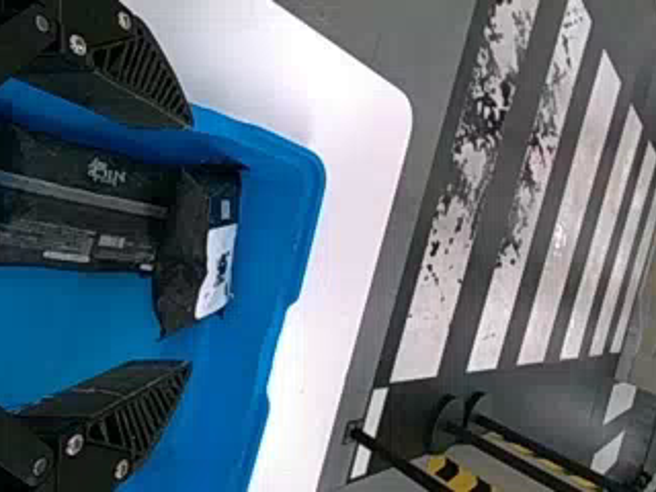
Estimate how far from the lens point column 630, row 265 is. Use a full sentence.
From the viewpoint of this photo, point column 630, row 265 is 475.6 centimetres away.
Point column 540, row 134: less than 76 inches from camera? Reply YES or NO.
NO
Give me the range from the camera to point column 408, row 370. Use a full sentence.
From the viewpoint of this photo, point column 408, row 370 is 206.8 centimetres away.
